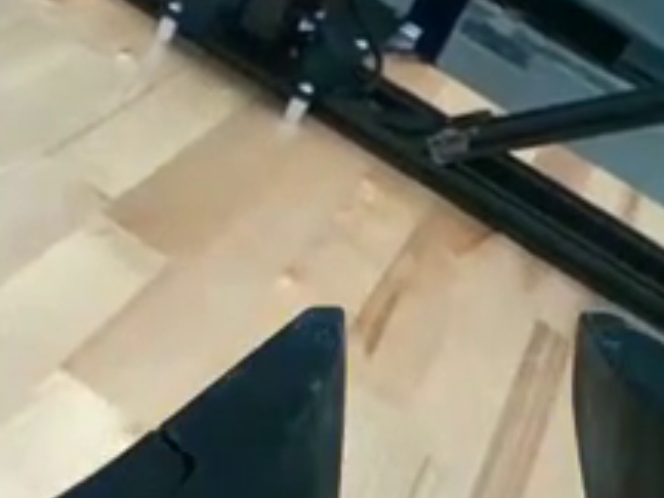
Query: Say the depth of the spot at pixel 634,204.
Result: 32 inches
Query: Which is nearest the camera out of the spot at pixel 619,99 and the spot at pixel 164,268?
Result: the spot at pixel 164,268
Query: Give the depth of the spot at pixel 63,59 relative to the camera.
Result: 25 inches
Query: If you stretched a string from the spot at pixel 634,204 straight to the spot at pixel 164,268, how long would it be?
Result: 18 inches
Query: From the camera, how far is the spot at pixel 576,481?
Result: 21 inches
